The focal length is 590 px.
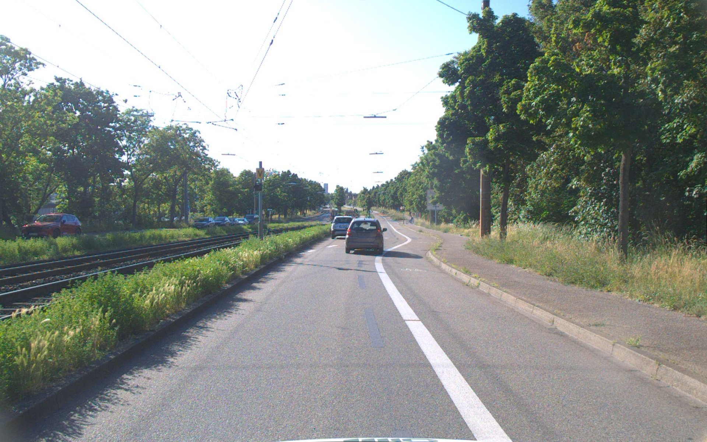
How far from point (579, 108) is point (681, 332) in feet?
22.8

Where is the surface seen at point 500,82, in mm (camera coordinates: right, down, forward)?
(5424, -4929, 22746)

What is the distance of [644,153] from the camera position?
848 inches

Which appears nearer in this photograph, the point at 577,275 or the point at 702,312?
the point at 702,312

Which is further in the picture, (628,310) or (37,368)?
(628,310)

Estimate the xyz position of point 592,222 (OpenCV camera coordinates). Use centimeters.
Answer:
(1119, 24, 2850)

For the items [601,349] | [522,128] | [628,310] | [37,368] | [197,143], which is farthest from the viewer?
[197,143]

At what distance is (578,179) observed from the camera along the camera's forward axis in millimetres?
30737

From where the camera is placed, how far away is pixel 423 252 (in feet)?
95.3

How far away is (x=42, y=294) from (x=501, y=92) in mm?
16745

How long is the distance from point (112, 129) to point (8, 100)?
926 inches

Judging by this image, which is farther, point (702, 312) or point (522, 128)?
point (522, 128)

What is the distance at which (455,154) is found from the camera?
25579 millimetres

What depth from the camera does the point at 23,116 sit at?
4014 centimetres

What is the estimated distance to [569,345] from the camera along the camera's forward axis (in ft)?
24.8

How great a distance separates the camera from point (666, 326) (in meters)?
7.94

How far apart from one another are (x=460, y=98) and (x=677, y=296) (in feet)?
49.5

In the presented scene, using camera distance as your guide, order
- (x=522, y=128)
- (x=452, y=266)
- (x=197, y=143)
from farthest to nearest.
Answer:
(x=197, y=143) → (x=522, y=128) → (x=452, y=266)

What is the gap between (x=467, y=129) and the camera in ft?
81.0

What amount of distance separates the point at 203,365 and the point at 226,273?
226 inches

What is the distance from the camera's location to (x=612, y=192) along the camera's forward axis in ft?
80.7

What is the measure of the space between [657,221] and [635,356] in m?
14.5

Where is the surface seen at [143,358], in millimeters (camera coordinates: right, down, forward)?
(-2317, 1439, 6368)
